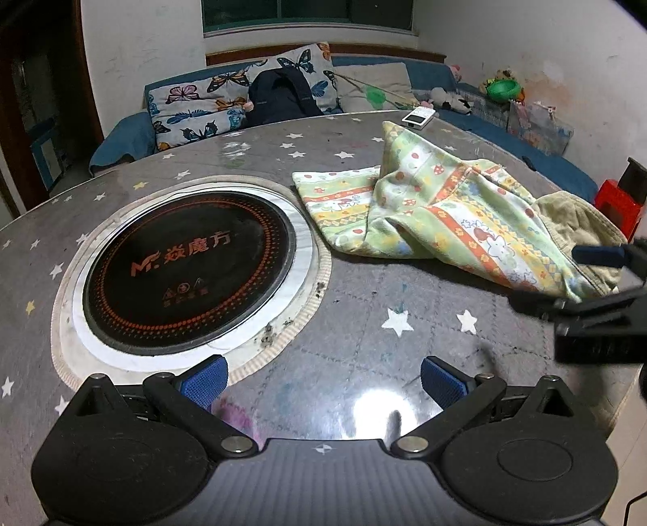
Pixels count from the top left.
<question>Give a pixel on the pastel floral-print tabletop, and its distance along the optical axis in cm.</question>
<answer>This photo doesn't show any pastel floral-print tabletop.</answer>
<question>Locate a patterned cloth with one point.</question>
<answer>(437,211)</answer>
<question>what depth is the dark backpack at
Report lengths in cm. Reply in plain English.</question>
<answer>The dark backpack is at a depth of 127.2 centimetres.</answer>
